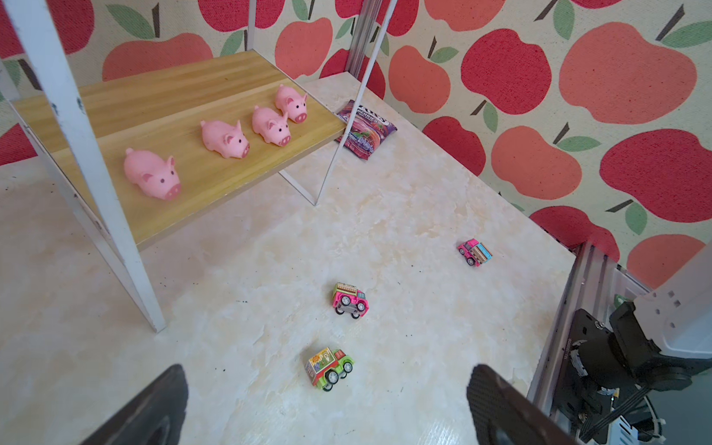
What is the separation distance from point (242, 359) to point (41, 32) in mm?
328

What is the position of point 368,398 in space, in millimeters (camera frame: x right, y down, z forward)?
(13, 201, 367)

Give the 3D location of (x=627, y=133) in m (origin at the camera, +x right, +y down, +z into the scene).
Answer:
(0.502, -0.156, 0.587)

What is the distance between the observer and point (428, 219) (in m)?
0.584

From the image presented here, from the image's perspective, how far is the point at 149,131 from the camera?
0.905 ft

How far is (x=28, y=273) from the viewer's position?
30.7 centimetres

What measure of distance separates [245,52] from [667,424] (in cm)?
82.7

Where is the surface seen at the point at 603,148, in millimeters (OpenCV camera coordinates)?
(484, -137, 618)

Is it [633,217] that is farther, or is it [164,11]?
[633,217]

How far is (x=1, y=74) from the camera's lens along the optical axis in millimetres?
227

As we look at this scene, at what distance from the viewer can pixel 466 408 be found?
1.325ft

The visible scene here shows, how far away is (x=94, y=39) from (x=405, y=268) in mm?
563

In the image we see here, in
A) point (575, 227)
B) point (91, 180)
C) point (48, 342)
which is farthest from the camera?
point (575, 227)

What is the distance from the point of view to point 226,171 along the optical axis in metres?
0.282

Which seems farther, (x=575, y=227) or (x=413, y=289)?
(x=575, y=227)

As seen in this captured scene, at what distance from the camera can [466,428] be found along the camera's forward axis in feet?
1.279

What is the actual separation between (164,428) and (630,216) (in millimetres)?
832

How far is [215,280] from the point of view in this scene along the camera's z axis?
0.378 meters

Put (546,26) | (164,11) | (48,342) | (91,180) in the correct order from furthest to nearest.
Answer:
1. (546,26)
2. (164,11)
3. (48,342)
4. (91,180)

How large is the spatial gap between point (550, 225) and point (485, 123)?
279mm

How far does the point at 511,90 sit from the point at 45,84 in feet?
2.486

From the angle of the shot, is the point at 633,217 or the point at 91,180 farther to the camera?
the point at 633,217

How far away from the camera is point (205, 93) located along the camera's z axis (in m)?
0.335
